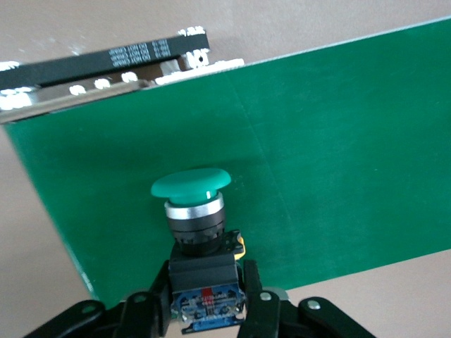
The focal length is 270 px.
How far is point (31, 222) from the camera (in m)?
0.233
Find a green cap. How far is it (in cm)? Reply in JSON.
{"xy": [188, 188], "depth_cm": 12.9}
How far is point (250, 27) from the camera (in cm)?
19.8
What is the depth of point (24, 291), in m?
0.254
